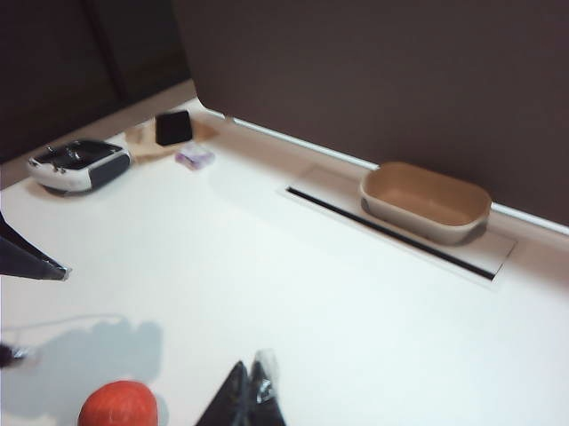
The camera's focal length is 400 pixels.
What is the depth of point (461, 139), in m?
0.588
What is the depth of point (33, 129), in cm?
270.5
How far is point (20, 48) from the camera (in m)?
2.496
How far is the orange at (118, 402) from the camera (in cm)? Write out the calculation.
True span ≈ 6.8 cm
Edge pixels: (84, 402), (156, 402)
Apparent span = 156 - 84 = 72 px
Depth = focal length · true span / apparent span = 400 · 6.8 / 72 = 37.8 cm
